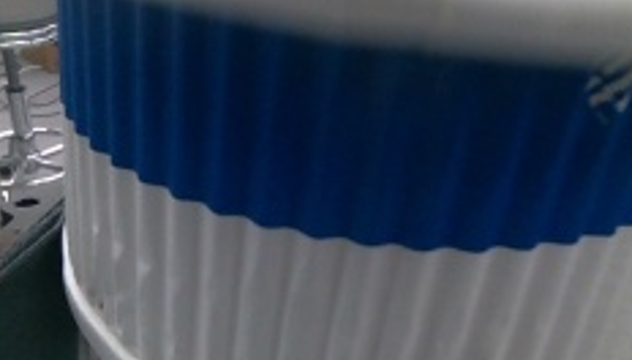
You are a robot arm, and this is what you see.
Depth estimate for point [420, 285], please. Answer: Estimated at 41 mm.
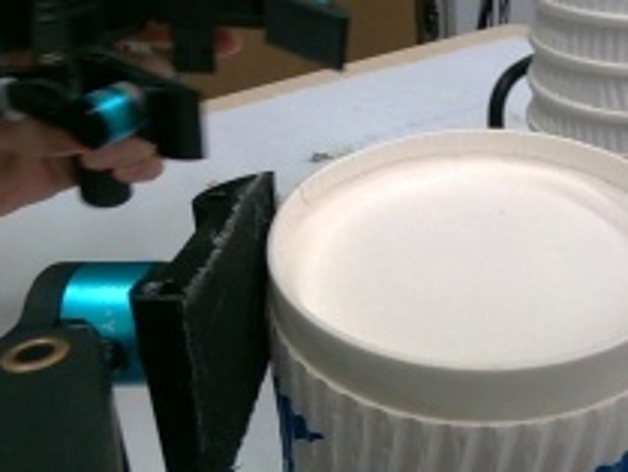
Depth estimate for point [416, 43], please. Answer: Estimated at 2078 mm.
